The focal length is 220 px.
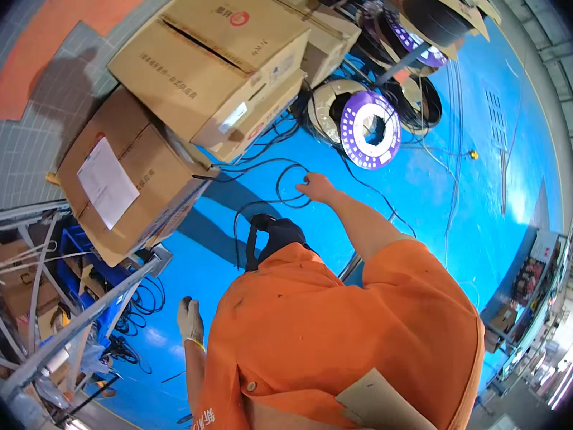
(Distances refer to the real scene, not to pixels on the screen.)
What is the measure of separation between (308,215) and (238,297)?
38.73 inches

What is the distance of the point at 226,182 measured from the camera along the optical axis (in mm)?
1194

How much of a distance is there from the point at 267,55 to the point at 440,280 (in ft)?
2.175

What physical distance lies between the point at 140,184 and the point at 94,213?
0.254 m

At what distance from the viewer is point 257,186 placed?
1.217 metres

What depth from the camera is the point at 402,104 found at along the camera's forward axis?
3.826ft

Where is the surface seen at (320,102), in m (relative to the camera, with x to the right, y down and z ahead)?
(0.197, -0.632, 1.118)

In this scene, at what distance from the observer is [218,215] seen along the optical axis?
122.4 centimetres

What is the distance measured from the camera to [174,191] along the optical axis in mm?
650

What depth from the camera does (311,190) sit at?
0.557 meters

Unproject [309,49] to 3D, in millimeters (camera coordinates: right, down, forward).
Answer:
(111, -749, 789)

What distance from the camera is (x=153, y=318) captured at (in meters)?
1.226

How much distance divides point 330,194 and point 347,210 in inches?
2.77

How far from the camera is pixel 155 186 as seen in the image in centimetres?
64.0

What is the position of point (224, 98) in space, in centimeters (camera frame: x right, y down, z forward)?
(-17.3, -32.6, 53.6)

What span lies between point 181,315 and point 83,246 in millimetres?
751

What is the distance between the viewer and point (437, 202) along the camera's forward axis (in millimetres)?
1377

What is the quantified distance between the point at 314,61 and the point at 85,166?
109.9 centimetres
